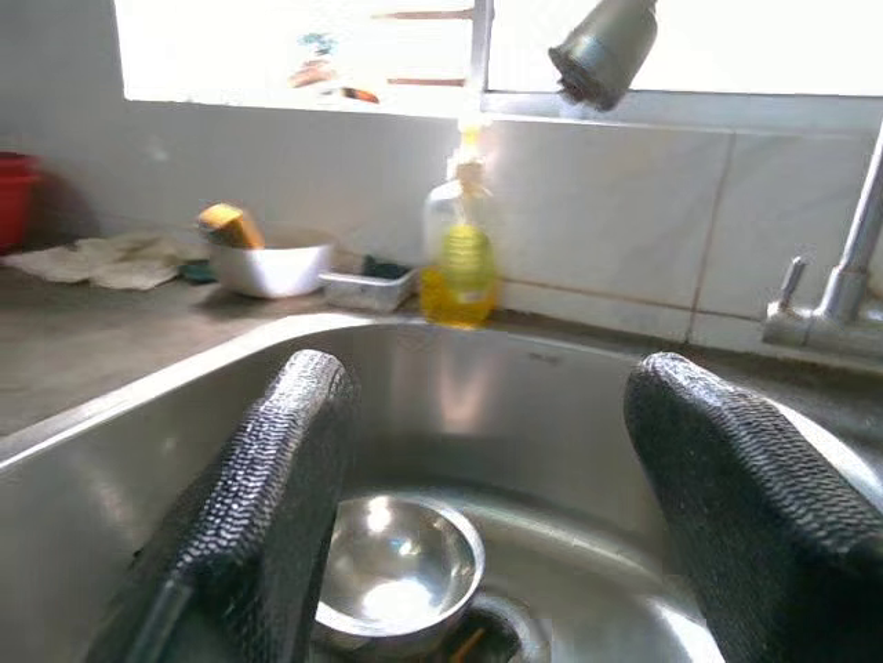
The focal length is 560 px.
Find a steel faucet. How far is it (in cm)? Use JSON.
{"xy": [845, 325], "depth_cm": 37.2}
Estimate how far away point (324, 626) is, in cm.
38.7
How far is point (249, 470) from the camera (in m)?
0.063
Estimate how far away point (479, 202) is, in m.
0.508
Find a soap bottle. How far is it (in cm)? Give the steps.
Location: (458, 276)
Edge pixels: (456, 326), (466, 125)
Apparent span = √((466 - 456)² + (326 - 125)²) = 201 px
Actual span ≈ 18.2 cm
Depth = focal length × actual span / apparent span = 560 × 18.2 / 201 = 50.7 cm
